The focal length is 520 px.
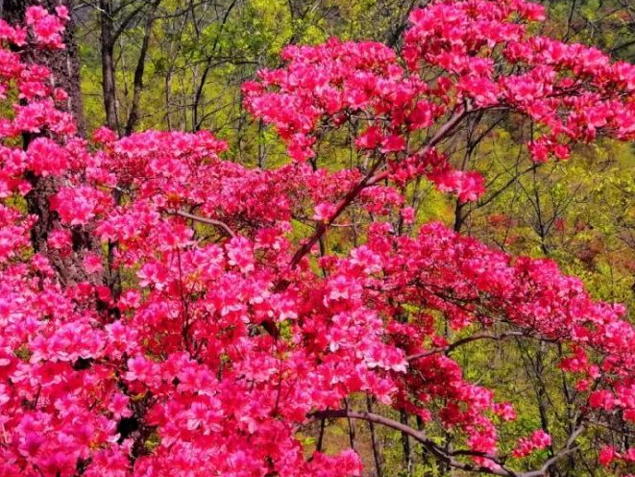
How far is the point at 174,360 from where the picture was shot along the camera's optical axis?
9.19 feet

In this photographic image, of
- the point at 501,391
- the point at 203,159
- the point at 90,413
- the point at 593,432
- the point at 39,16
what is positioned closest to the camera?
the point at 90,413

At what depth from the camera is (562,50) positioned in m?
3.49

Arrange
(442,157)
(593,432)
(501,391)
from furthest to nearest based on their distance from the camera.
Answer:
(501,391) → (593,432) → (442,157)

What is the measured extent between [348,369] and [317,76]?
2044mm

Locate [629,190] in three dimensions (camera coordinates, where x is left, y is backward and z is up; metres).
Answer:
(-5.68, -10.27, 0.84)

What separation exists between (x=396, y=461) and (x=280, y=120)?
43.9ft

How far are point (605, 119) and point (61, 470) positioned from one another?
3.59m

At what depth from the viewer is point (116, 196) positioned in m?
5.14

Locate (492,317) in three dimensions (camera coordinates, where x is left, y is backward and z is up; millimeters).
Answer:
(-1749, -5424, -815)

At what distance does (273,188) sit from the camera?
526 centimetres

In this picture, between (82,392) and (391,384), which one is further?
(391,384)

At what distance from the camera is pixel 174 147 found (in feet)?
15.0

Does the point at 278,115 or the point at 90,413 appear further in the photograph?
the point at 278,115

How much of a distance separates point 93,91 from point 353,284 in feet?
49.2

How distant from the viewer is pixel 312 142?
4141 mm

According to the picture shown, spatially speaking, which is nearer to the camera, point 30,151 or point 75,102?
point 30,151

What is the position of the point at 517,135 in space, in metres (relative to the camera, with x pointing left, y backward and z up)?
(-5.85, -16.36, 3.02)

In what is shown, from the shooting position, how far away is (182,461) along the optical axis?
2.39 meters

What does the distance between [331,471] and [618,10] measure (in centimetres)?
966

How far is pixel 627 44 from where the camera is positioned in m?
8.34

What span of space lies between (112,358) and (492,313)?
3613mm

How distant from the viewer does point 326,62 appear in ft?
13.9
